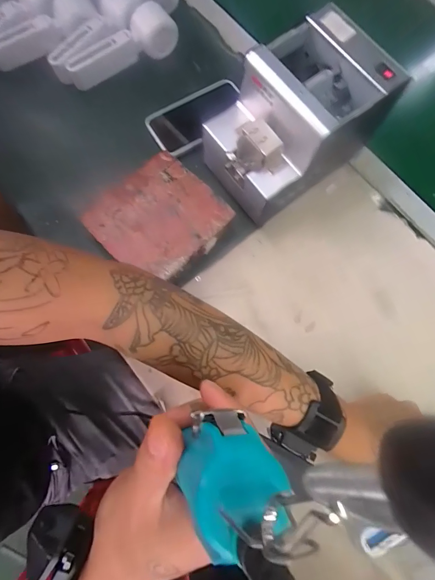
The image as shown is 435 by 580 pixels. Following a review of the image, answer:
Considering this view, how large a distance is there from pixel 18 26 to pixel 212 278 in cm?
42.9

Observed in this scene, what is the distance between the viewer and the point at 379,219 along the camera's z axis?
45.3 cm

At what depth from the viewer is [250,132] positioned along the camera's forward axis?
0.367 meters

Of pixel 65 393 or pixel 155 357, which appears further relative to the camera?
pixel 65 393

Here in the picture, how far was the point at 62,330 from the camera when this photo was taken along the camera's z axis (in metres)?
0.249

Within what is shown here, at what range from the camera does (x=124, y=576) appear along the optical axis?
0.642ft

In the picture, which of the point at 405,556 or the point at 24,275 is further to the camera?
the point at 405,556

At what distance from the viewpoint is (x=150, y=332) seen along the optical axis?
254 millimetres

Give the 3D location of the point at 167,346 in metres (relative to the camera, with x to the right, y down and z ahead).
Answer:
(-0.039, 0.043, 0.258)

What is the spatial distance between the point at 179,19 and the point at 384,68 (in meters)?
0.316

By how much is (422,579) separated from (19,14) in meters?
0.826

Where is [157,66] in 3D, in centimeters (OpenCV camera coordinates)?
(-8.9, -33.2, 48.0)

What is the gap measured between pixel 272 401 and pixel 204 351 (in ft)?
0.236

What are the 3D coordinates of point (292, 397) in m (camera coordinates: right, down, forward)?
(0.062, 0.089, 0.282)

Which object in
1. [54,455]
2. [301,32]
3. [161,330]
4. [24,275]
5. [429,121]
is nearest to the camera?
[24,275]

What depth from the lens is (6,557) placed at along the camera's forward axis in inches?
37.38

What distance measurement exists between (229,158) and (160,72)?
0.707 ft

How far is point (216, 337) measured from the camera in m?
0.270

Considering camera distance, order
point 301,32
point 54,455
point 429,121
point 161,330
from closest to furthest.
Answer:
point 161,330, point 301,32, point 429,121, point 54,455

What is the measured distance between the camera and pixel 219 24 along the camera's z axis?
1.942ft

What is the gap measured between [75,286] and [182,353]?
0.095 metres

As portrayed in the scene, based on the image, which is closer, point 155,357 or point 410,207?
point 155,357

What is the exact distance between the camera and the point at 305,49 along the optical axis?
0.364 metres
